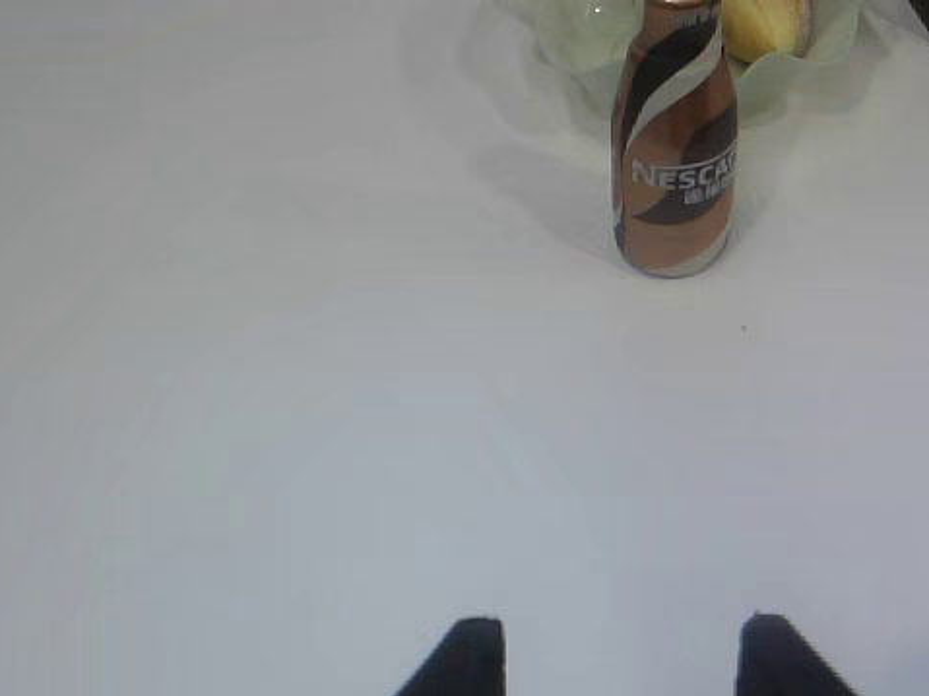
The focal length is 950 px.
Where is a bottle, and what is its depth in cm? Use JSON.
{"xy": [675, 111], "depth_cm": 39.5}
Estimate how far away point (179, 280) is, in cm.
47.5
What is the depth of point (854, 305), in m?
0.449
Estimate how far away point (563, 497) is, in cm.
39.0
